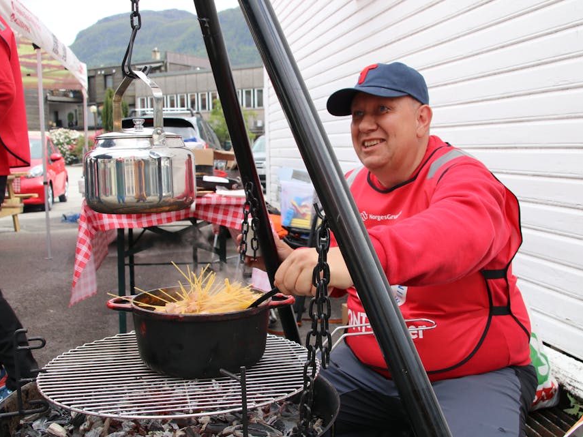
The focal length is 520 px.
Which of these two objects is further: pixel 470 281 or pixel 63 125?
pixel 63 125

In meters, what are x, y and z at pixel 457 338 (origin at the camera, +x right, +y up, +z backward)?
(0.63, -0.46, -1.99)

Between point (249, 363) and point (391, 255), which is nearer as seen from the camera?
point (391, 255)

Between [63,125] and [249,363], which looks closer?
[249,363]

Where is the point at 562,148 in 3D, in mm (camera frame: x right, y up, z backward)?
(1643, 426, -3151)

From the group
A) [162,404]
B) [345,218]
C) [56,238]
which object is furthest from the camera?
[56,238]

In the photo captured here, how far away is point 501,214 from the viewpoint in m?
1.69

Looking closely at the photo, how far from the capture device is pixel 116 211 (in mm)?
1495

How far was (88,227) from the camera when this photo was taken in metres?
3.85

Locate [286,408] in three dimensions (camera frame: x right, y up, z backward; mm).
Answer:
(-20, -700, -1928)

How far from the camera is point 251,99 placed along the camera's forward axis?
187 ft

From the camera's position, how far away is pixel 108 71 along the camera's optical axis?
215 feet

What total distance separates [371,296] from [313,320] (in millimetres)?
174

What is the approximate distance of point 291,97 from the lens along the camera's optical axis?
50.4 inches

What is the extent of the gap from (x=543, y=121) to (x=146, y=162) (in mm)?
2744

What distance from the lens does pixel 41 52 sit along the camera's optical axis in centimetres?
806

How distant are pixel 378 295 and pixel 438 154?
1.09 meters

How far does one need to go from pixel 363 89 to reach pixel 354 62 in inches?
166

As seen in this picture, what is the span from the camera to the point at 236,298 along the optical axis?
1911 millimetres

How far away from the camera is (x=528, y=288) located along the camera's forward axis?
358 centimetres

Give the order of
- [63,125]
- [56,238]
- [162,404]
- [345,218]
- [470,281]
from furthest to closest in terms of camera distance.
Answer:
[63,125]
[56,238]
[470,281]
[162,404]
[345,218]

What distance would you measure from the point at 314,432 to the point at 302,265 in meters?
0.62

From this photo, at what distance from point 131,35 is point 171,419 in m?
1.23
